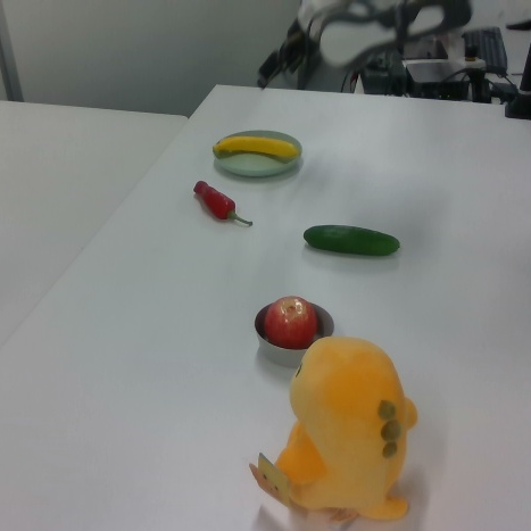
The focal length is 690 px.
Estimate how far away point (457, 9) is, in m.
0.993
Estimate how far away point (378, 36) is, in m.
1.081
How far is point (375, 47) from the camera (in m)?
1.093
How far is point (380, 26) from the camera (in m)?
1.071
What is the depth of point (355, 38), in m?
1.102
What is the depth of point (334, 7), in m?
1.202
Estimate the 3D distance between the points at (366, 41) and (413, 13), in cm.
8.6
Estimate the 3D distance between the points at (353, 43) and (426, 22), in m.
0.122
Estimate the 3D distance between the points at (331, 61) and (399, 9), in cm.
14.2
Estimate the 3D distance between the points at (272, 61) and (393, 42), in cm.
30.3
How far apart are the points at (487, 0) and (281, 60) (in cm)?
41.5
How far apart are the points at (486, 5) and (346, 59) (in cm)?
22.2
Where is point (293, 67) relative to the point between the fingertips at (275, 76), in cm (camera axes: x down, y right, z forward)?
-2.2, 3.9, 1.0
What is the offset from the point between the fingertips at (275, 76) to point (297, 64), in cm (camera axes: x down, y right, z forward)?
-2.5, 4.4, -0.2
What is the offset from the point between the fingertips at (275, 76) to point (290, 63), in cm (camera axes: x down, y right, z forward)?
-0.3, 1.7, -8.4
